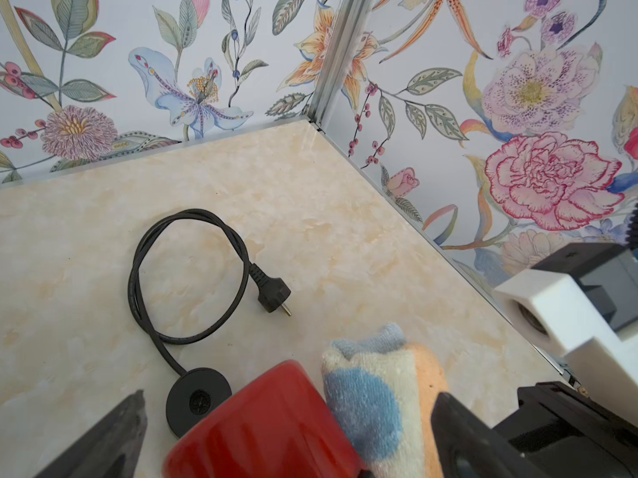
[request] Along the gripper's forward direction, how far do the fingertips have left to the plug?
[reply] 0.225 m
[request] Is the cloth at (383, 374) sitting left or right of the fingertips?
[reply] Right
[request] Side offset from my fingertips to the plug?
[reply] 0.021 m to the left
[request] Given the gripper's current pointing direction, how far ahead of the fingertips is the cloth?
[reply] 0.038 m
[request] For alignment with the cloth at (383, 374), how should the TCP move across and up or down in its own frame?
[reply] 0.045 m to the right; 0.028 m down
